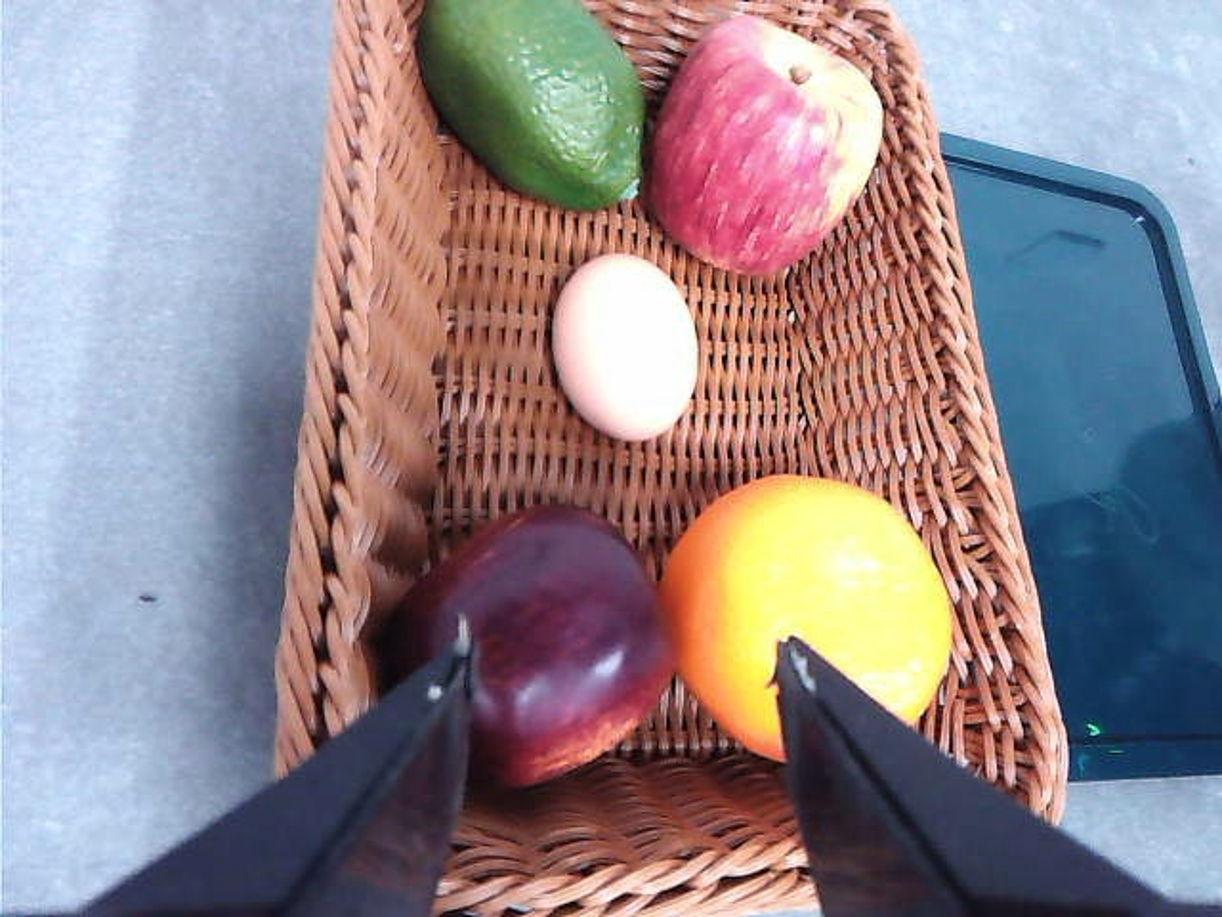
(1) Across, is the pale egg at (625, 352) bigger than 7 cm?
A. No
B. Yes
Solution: A.
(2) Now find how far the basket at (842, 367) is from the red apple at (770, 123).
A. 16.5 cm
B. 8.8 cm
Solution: B.
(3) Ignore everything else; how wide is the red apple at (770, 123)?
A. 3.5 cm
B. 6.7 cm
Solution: B.
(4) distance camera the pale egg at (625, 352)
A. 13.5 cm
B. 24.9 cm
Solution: B.
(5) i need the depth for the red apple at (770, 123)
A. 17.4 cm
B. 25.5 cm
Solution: B.
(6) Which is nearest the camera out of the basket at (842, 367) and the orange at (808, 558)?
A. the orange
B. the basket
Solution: A.
